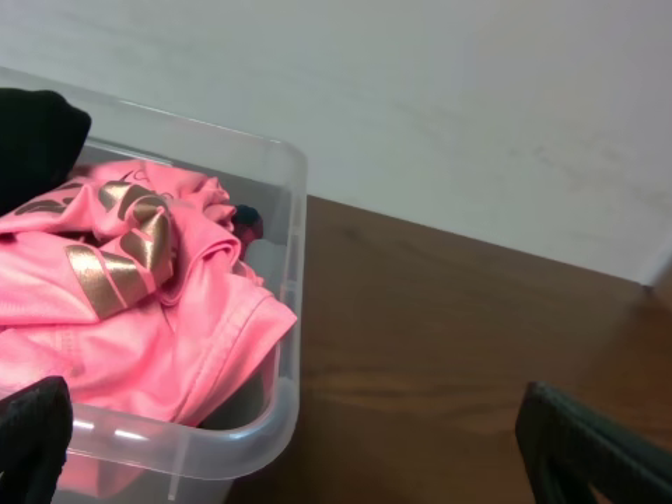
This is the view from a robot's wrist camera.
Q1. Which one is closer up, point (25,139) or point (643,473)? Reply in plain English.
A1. Looks like point (643,473).

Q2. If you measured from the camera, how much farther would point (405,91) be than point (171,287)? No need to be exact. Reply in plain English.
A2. 39 centimeters, approximately.

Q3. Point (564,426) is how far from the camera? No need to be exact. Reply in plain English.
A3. That's 8 centimeters.

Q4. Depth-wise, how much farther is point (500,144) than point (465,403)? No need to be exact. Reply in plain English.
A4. My estimate is 23 centimeters.

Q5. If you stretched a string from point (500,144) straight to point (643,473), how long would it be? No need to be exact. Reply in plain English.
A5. Roughly 59 centimeters.

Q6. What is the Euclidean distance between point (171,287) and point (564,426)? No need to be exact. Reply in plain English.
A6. Just about 14 centimeters.

